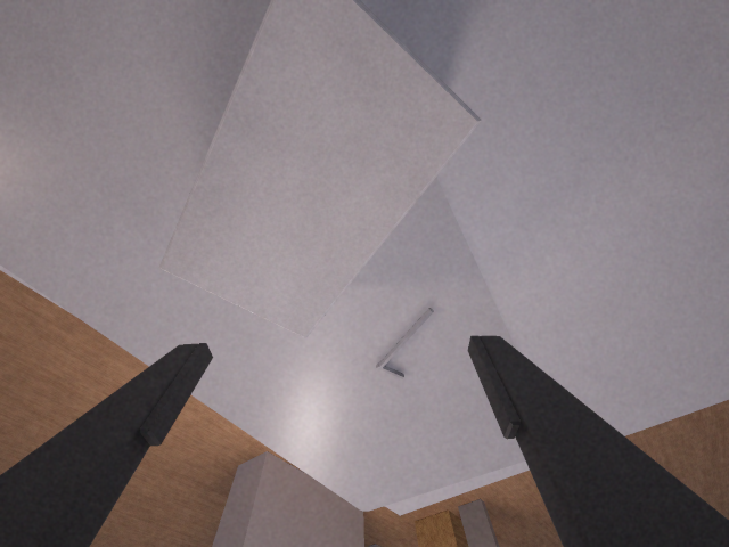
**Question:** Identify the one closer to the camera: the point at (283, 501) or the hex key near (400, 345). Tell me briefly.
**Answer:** The hex key near (400, 345) is closer to the camera.

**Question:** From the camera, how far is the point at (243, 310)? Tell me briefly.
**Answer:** 17 cm from the camera.

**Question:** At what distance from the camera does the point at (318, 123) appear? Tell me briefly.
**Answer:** Close to 8 cm.

